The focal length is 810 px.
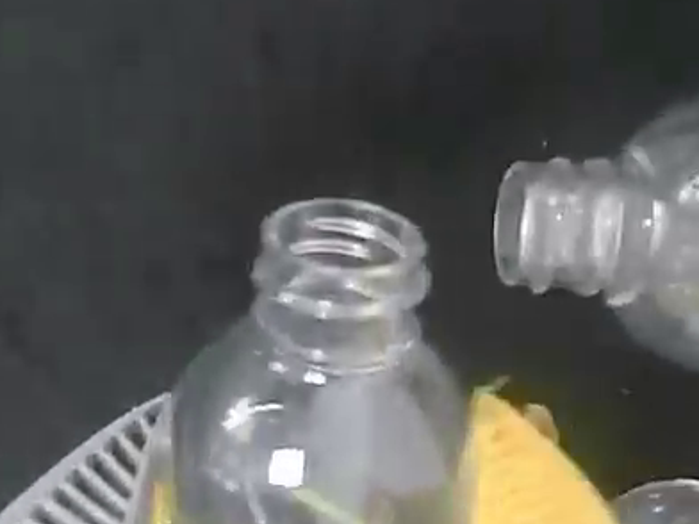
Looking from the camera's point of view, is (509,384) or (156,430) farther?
(509,384)

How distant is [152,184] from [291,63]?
1.10 inches

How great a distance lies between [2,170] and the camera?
4.78 inches

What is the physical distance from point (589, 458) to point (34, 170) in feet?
0.345

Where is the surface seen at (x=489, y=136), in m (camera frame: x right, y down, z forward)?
(0.022, -0.020, 0.129)

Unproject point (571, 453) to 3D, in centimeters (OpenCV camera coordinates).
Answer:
(3.9, 3.4, 14.4)

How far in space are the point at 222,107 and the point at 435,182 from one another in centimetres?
3.6

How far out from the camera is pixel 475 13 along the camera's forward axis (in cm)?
12.5

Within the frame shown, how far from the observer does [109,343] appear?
0.425ft

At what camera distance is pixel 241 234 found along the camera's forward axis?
12.7 centimetres

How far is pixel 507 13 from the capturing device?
0.125 m

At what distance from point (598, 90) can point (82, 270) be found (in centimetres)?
8.5

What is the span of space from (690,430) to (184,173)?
96 mm

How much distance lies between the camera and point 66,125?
12.1 cm

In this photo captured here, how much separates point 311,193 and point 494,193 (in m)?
0.029

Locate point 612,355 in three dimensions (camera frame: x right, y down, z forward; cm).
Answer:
(4.4, 1.6, 13.8)

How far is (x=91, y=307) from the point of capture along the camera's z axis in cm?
12.8

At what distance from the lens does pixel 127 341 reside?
0.425 ft

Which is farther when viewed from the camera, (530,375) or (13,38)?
(530,375)

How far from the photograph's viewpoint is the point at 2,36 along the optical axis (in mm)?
117
